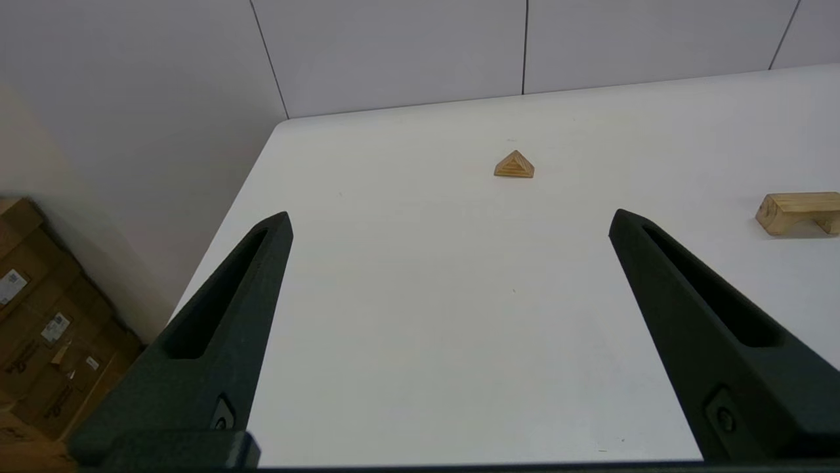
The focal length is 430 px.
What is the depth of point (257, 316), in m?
0.090
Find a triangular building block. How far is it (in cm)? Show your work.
Position in the image: (514, 165)
Opposite edges: (499, 162), (532, 165)
Apparent size = √((532 − 499)² + (165 − 162)²) = 33 px
Actual size ≈ 4.1 cm
Depth = focal length × actual size / apparent size = 430 × 4.1 / 33 = 53.4 cm
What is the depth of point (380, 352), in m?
0.345
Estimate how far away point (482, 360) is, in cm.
33.1
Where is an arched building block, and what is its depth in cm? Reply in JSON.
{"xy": [797, 211], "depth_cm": 38.3}
